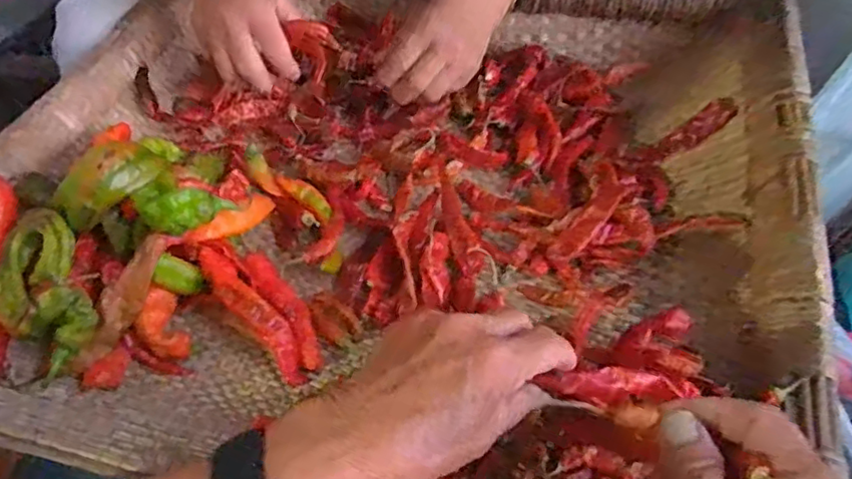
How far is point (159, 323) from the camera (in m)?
0.446
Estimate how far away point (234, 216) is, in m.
0.485
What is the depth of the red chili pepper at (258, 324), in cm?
45.5
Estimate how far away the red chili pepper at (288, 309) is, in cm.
47.4
